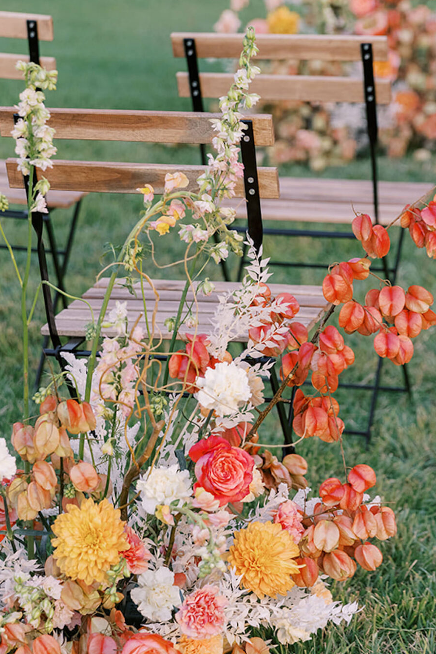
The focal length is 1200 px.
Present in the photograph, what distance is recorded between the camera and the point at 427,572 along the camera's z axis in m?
2.69

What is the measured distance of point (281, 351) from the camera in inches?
92.4

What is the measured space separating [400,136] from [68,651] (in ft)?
14.1

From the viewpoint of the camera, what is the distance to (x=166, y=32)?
9.82 meters

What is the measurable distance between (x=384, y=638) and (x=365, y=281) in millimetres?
2378

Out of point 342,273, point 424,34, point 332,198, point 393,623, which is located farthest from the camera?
point 424,34

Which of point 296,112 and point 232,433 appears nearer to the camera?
point 232,433

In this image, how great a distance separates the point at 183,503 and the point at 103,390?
24 cm

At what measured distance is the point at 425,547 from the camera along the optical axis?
9.12 ft

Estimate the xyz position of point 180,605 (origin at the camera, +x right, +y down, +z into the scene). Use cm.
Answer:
(-7, 50, 216)

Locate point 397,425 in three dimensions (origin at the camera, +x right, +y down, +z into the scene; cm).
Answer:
(49, 27, 334)

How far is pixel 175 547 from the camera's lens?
2.27m

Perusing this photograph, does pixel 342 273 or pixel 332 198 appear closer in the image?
pixel 342 273

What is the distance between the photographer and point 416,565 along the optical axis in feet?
8.94

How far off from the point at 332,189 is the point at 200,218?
1.56 meters

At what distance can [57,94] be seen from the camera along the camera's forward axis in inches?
272

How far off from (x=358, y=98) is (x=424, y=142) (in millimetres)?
3289

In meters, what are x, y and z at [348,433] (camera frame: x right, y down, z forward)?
(0.35, 0.29, 3.26)

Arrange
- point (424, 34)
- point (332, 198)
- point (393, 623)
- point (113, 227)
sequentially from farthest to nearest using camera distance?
point (424, 34)
point (113, 227)
point (332, 198)
point (393, 623)

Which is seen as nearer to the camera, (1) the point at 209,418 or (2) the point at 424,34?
(1) the point at 209,418

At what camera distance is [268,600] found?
90.8 inches

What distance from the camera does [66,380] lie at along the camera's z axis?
2196 mm

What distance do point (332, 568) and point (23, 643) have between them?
588 mm
